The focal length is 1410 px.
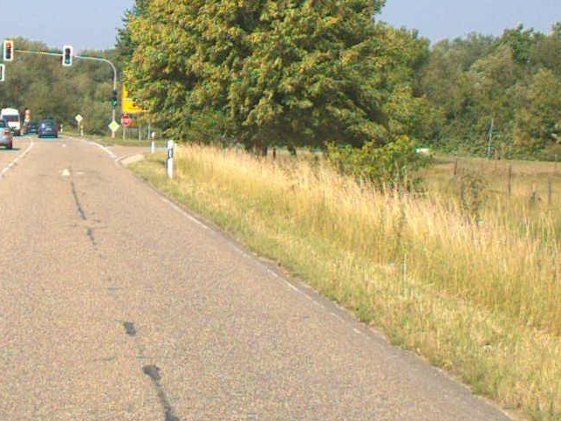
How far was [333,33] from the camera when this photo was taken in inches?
2076

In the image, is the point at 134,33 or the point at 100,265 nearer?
the point at 100,265

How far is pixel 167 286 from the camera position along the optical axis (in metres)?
13.2

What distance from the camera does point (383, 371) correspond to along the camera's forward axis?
913cm

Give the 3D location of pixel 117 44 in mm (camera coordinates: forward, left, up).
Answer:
(60138, 6975, 6782)

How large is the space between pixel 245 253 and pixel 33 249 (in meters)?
2.52

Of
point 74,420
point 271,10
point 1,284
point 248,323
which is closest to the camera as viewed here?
point 74,420

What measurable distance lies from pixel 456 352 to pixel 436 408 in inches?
70.7

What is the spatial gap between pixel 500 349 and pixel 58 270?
5838 mm

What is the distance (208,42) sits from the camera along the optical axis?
168 feet

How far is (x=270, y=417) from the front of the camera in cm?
757

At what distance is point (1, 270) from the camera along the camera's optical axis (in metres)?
14.4

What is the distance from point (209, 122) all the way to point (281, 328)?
39.9 m

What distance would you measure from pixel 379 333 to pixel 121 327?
1.93 metres

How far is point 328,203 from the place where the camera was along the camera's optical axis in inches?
935

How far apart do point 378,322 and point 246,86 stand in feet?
128

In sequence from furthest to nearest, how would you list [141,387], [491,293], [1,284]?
[491,293] > [1,284] > [141,387]

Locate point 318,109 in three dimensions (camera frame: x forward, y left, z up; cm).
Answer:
(5115, -137, 347)

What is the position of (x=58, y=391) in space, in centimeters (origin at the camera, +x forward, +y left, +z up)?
(794, 125, -98)

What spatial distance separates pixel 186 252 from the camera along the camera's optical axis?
54.6 ft

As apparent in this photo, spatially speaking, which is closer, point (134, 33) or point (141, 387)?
point (141, 387)

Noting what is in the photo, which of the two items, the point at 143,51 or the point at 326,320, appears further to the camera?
the point at 143,51

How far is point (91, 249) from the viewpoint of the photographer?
16.7 metres
